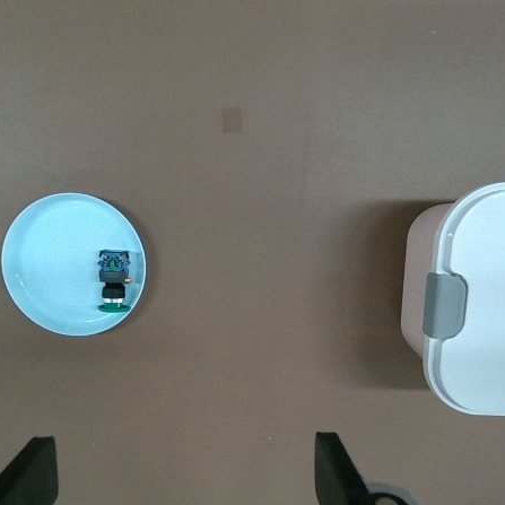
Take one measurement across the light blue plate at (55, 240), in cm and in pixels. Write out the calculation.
Real span ≈ 18.3 cm
Edges: (73, 193), (73, 334)
Apparent span = 334 - 193 = 141 px
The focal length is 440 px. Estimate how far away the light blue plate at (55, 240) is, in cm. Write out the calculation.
Distance from the camera = focal length * real span / apparent span = 440 * 18.3 / 141 = 57.1 cm
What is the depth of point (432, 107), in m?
0.539
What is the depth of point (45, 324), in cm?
57.2
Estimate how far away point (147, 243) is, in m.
0.569
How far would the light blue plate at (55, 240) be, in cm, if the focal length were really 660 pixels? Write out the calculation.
Distance from the camera = focal length * real span / apparent span = 660 * 18.3 / 141 = 85.7 cm
